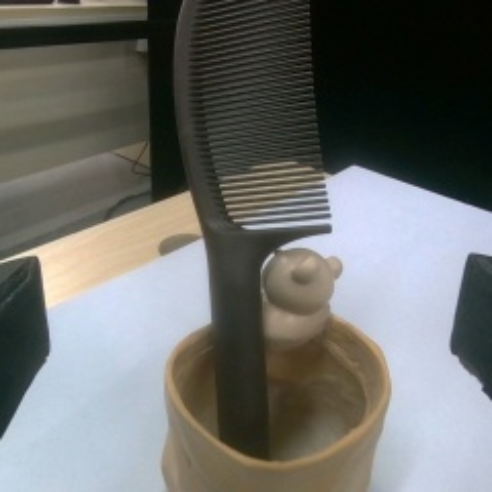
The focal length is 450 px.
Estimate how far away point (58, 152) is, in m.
1.45
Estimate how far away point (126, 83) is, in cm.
152.2
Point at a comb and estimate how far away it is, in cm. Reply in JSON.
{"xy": [244, 107], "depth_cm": 14.7}
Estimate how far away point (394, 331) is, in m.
0.28
